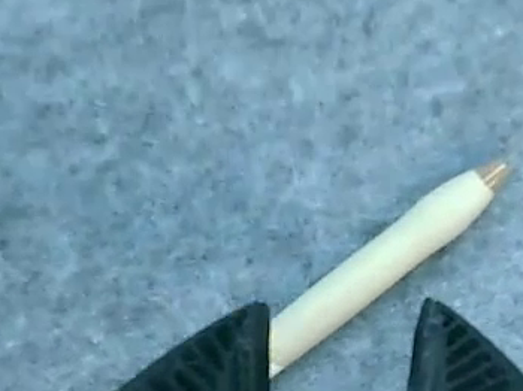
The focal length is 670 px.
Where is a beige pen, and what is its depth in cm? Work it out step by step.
Location: (450, 206)
Opposite edges: (367, 243), (397, 281)
Size in the image = sqrt((397 - 367)**2 + (281 - 243)**2) = 48 px
Actual size ~ 1.1 cm
Distance = focal length * actual size / size in the image = 670 * 1.1 / 48 = 15.4 cm
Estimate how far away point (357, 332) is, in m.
0.16
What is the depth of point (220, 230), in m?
0.15
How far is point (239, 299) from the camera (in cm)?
16.1
